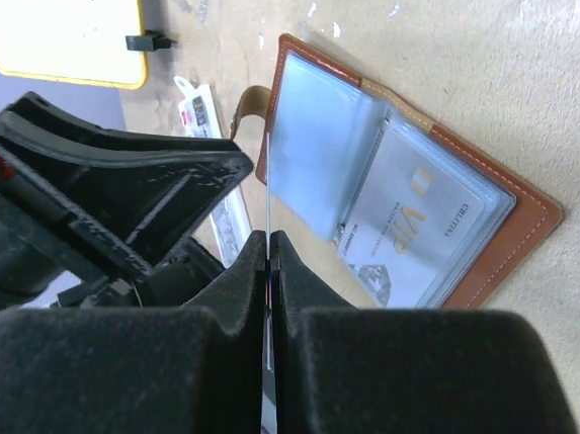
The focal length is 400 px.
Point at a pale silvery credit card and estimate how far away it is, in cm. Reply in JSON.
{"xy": [412, 217], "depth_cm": 17.7}
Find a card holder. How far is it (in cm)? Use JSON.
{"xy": [329, 115], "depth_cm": 20.6}
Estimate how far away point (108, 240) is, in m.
0.191
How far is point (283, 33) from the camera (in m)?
0.234
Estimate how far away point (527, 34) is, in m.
0.131
